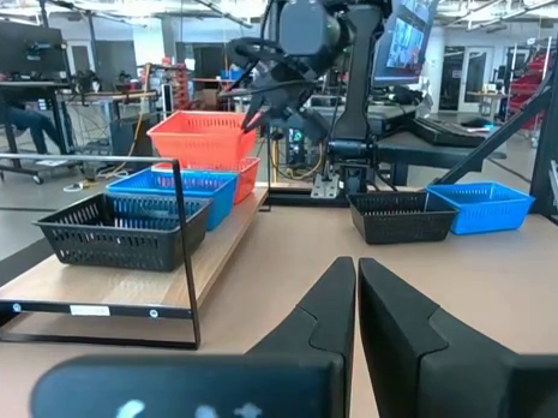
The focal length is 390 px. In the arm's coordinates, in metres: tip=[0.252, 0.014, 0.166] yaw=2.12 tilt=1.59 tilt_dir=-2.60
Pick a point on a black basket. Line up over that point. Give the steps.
Black basket: at (114, 231)
Where the gripper would land: below the picture
Error right in the picture ≈ -0.223 m
Error up in the picture ≈ 0.273 m
Picture right, in the arm's axes = (cos(yaw), sin(yaw)) = (cos(2.12), sin(2.12)) = (-0.522, 0.853)
Picture up, in the arm's axes = (-sin(yaw), cos(yaw)) = (-0.853, -0.522)
Move = error right · picture right + error up · picture up = -0.223 · (-0.522, 0.853) + 0.273 · (-0.853, -0.522) = (-0.116, -0.333) m
Target = tip + move = (0.252, 0.014) + (-0.116, -0.333) = (0.136, -0.319) m
Length of the move = √((-0.116)² + (-0.333)²) = 0.353 m
Already lined up (within 0.02 m)? 0.353 ≥ 0.02, so no
